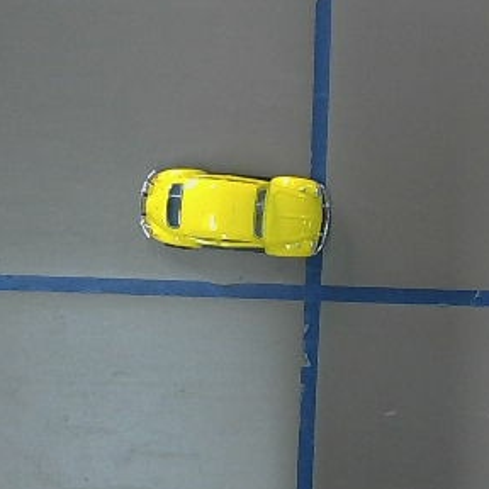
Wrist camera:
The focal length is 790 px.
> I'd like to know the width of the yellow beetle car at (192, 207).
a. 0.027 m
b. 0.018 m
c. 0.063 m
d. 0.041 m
d
